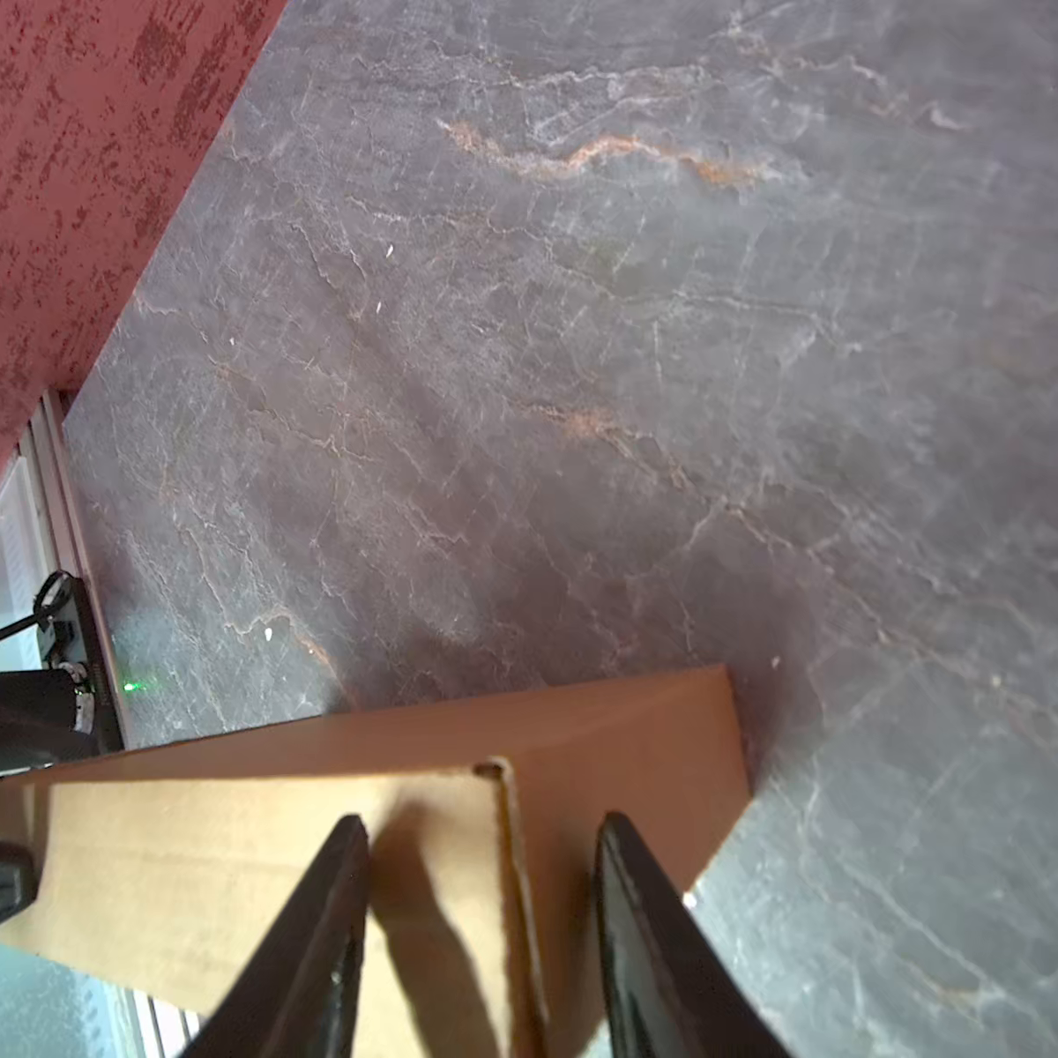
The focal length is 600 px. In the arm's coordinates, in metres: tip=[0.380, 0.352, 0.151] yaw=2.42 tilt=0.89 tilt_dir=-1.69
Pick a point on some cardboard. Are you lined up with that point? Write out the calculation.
Cardboard: pixel (176, 835)
Going straight down, the gripper lands at: (468, 852)
Gap right in the picture ≈ -0.072 m
Gap up in the picture ≈ -0.006 m (measured parallel to the ground, though from here the point appears above the landing spot)
Picture right, in the arm's axes = (cos(yaw), sin(yaw)) = (cos(2.42), sin(2.42)) = (-0.751, 0.661)
Picture up, in the arm's axes = (-sin(yaw), cos(yaw)) = (-0.661, -0.751)
Move = gap right · picture right + gap up · picture up = -0.072 · (-0.751, 0.661) + (-0.006) · (-0.661, -0.751) = (0.058, -0.043) m
New position = tip + move = (0.380, 0.352) + (0.058, -0.043) = (0.438, 0.309) m
Length of the move = √(0.058² + (-0.043)²) = 0.072 m
Lined up (within 0.02 m)? 0.072 ≥ 0.02, so no
